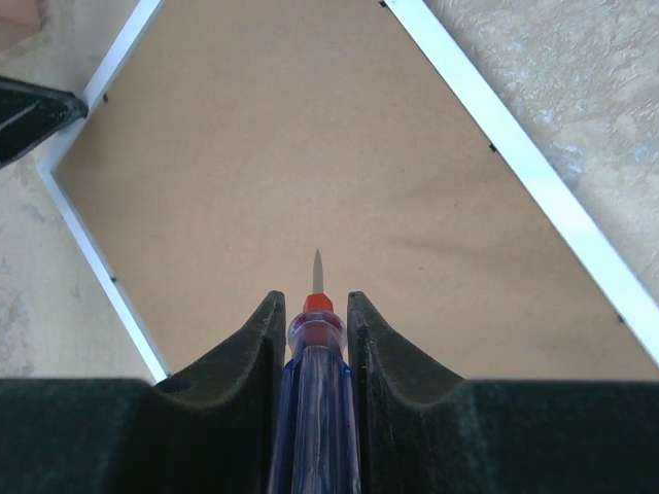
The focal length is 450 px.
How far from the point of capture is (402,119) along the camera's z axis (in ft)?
0.845

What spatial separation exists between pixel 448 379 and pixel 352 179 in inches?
8.20

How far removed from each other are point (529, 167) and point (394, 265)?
9.2cm

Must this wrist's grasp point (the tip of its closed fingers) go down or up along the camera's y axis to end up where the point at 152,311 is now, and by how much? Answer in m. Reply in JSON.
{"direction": "down", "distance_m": 0.037}

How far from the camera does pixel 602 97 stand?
0.714 feet

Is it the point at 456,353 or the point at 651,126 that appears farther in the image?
the point at 456,353

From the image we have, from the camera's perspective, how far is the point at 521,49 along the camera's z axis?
0.230 meters

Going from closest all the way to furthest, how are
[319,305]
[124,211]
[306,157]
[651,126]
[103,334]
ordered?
1. [319,305]
2. [651,126]
3. [306,157]
4. [124,211]
5. [103,334]

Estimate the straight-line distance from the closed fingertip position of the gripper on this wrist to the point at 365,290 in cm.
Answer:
13.8

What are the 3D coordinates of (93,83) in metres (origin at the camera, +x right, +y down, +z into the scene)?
(-0.199, -0.137, 0.373)

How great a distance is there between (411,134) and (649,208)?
124 millimetres

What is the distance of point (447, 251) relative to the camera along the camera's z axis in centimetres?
25.7

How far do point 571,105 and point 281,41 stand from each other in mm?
175

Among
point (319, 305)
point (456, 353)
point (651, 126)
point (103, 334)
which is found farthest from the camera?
point (103, 334)

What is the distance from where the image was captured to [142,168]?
0.357 metres

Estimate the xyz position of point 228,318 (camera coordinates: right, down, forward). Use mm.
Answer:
(-78, 55, 340)

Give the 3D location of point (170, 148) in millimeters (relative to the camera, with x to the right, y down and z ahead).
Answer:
(-122, -75, 340)

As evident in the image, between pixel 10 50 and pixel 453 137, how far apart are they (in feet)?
1.406

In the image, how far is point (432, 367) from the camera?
8.5 cm

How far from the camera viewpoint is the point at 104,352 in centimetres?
42.9

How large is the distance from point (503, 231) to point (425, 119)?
0.075 m

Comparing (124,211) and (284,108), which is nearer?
(284,108)

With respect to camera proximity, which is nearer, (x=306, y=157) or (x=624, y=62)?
(x=624, y=62)

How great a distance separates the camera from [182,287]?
0.357 metres

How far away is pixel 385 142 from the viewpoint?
263mm

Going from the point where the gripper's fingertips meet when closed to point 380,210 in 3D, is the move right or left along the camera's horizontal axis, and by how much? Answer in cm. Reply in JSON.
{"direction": "right", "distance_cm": 3.5}

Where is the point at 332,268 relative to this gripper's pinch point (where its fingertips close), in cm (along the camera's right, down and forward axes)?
(0.6, -0.4, 14.3)
